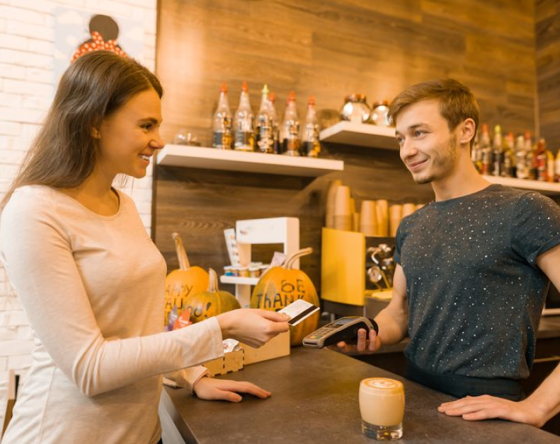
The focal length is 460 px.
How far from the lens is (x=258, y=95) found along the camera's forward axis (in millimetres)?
2361

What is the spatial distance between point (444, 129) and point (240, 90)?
1.27 metres

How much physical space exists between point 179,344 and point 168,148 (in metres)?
1.24

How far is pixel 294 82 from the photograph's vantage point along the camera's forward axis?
2.46 m

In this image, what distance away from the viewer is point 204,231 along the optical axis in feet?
7.20

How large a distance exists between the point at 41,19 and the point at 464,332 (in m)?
2.08

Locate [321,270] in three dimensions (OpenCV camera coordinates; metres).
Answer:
(0.21, 0.25, 2.38)

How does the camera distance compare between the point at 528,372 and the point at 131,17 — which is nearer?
the point at 528,372

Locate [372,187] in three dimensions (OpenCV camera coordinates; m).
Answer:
(0.52, -0.20, 2.59)

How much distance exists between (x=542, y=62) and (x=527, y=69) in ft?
0.35

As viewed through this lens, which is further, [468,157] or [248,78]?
[248,78]

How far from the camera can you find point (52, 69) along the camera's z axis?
6.53 feet

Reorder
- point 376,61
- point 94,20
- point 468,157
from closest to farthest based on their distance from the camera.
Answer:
point 468,157 → point 94,20 → point 376,61

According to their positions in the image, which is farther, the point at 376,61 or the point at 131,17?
the point at 376,61

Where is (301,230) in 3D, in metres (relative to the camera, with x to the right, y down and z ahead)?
(0.12, 0.04, 2.39)

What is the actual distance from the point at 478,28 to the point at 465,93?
6.46 feet

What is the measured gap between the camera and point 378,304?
1979mm

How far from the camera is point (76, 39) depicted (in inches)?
78.8

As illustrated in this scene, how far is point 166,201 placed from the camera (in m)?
2.14

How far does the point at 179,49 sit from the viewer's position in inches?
87.4

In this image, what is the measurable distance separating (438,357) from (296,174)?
132 centimetres

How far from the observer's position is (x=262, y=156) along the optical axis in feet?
6.73

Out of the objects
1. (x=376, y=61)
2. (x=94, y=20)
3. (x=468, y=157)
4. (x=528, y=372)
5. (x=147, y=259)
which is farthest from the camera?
(x=376, y=61)
